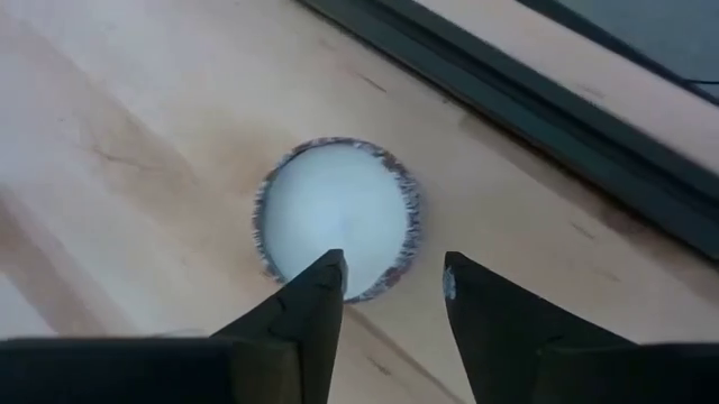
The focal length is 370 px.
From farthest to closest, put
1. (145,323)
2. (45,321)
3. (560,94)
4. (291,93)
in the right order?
(45,321)
(145,323)
(291,93)
(560,94)

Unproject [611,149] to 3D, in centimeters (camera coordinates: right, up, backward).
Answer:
(8.6, 1.8, -12.3)

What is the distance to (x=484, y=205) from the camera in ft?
0.477

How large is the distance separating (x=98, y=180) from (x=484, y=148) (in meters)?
0.205

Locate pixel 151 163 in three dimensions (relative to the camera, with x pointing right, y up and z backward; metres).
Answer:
(-0.111, 0.021, -0.193)

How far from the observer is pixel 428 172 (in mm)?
152

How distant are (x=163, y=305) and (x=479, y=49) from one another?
0.191 meters

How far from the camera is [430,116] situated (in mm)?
152

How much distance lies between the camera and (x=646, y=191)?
0.120 m

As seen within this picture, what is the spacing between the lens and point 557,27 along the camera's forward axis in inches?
5.37

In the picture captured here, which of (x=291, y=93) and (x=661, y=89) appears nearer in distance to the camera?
(x=661, y=89)

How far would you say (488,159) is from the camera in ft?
0.476

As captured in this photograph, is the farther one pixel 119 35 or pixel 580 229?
pixel 119 35

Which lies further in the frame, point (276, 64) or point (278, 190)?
point (276, 64)

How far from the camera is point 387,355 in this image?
15.6 cm

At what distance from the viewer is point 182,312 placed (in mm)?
186

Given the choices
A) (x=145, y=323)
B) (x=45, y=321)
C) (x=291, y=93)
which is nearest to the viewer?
(x=291, y=93)

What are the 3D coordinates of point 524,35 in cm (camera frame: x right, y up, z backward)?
(6.2, 6.3, -13.6)

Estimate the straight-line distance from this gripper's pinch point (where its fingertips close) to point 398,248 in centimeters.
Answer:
1.3

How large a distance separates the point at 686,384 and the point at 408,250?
0.087 meters

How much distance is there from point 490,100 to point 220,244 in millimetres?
138

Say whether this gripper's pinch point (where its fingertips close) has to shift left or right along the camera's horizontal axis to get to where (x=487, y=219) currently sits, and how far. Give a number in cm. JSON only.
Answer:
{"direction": "right", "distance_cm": 4.0}

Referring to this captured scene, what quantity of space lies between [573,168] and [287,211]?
0.104m

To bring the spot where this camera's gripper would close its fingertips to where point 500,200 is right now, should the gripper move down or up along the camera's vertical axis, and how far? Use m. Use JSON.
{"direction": "up", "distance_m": 0.019}

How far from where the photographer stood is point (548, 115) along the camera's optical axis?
0.127 meters

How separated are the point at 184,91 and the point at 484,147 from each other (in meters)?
0.151

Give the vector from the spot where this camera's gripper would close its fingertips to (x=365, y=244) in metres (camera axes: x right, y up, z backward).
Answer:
(-0.008, 0.004, -0.016)
